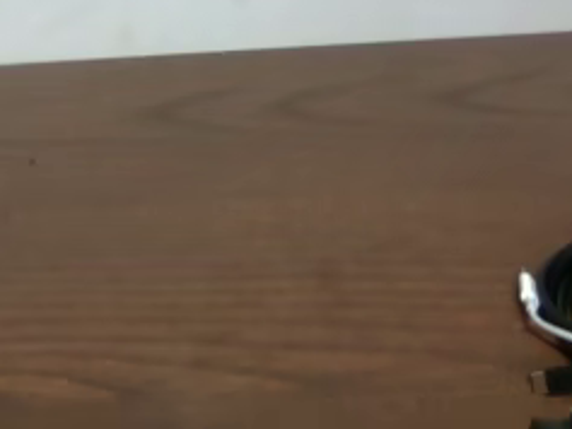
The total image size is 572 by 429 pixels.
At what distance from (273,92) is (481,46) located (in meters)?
0.172

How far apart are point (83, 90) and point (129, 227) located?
0.601 ft

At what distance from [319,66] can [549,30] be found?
186mm

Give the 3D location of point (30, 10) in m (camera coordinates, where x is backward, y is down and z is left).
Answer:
(-0.575, -0.155, 0.194)

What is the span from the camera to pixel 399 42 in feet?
2.021

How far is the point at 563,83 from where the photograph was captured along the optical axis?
55.1 centimetres

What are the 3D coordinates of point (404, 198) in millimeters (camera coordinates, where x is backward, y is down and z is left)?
(-438, -9, -64)

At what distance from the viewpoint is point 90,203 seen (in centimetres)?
43.7

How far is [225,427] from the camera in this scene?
12.09 inches

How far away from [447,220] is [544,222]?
0.160ft

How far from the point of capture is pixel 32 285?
1.243 ft

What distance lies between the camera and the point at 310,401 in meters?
0.318

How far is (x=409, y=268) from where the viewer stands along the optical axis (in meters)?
0.388

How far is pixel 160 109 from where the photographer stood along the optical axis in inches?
20.95

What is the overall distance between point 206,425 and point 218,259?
105mm

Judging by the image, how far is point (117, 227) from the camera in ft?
1.376

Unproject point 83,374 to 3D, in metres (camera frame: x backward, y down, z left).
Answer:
(-0.330, 0.068, 0.086)

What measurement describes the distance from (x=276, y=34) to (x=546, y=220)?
0.272 metres
